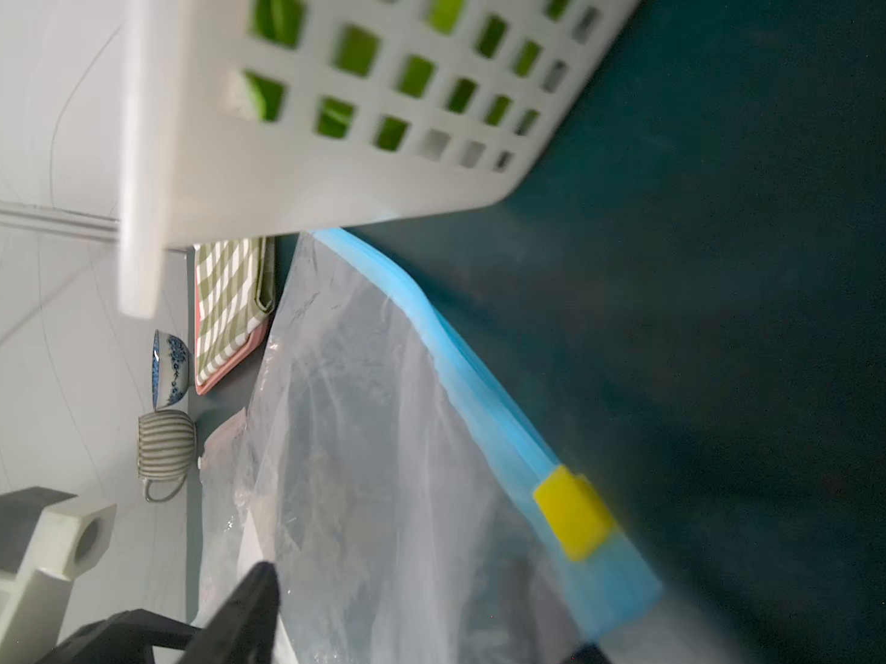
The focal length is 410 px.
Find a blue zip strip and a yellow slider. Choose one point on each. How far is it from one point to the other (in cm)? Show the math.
Blue zip strip: pixel (470, 377), depth ~ 13.8 cm
Yellow slider: pixel (573, 514), depth ~ 10.5 cm
Gap across the image ~ 3.7 cm
Depth gap = 13.8 - 10.5 = 3.3 cm
Total distance = sqrt(gap across the image**2 + depth gap**2) = sqrt(3.7**2 + 3.3**2) = 5.0 cm
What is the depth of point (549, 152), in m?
0.127
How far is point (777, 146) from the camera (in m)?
0.083
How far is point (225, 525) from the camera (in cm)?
40.9
